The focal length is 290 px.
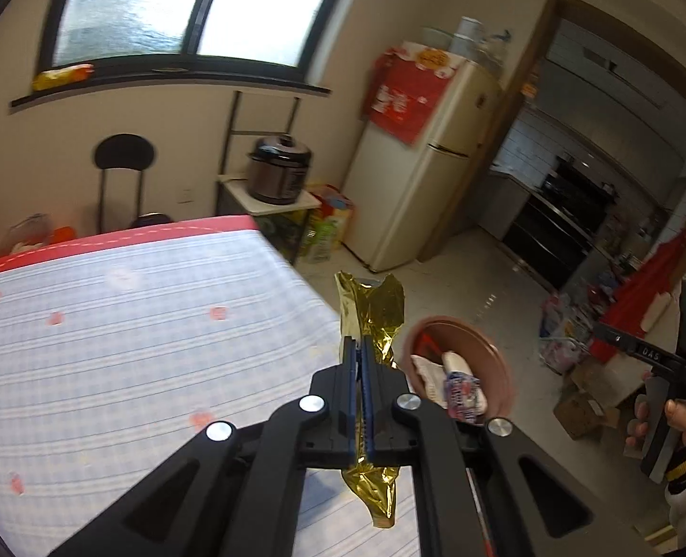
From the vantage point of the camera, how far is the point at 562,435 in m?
1.255

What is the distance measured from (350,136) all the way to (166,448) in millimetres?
1871

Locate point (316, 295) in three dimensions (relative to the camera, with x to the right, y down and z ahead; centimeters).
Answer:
(-4.1, 2.7, 45.8)

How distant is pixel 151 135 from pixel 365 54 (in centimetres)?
121.3

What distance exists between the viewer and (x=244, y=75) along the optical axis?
1.042 meters

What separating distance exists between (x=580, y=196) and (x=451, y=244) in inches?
72.32

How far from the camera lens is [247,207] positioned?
3.860ft

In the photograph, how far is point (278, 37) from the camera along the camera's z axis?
1108mm

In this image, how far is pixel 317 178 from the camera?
181.3 cm

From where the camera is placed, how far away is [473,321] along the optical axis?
6.004ft

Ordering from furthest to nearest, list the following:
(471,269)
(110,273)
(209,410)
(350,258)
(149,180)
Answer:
(471,269) → (350,258) → (149,180) → (110,273) → (209,410)

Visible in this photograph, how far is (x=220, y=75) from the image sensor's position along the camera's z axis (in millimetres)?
964

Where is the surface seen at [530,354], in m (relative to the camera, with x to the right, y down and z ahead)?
(1.363, 0.564, 1.773)

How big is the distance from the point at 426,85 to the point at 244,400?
1544mm

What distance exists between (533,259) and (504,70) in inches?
85.64

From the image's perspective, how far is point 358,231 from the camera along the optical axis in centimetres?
183.5

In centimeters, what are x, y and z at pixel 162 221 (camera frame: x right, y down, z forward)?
(-84.2, -26.1, 115.9)

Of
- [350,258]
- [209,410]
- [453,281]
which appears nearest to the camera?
[209,410]

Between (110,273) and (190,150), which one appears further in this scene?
(190,150)

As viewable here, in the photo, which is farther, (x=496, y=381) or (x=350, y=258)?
(x=350, y=258)

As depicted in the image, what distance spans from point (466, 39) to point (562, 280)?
105.03 inches

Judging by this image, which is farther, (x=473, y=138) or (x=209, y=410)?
(x=473, y=138)

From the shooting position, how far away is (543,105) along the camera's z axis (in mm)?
2318
